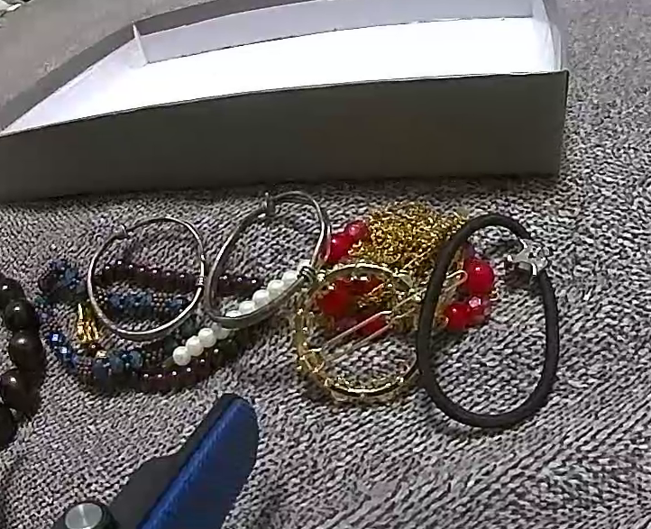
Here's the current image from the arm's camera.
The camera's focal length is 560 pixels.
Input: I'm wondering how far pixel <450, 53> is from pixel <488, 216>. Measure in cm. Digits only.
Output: 14.9
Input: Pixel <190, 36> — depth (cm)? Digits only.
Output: 36.7
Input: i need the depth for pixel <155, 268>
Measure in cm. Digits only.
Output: 19.1
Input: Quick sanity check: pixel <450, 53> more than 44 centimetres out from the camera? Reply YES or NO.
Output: NO
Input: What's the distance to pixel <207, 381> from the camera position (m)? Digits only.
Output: 0.168
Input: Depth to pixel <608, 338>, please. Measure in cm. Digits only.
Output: 13.4
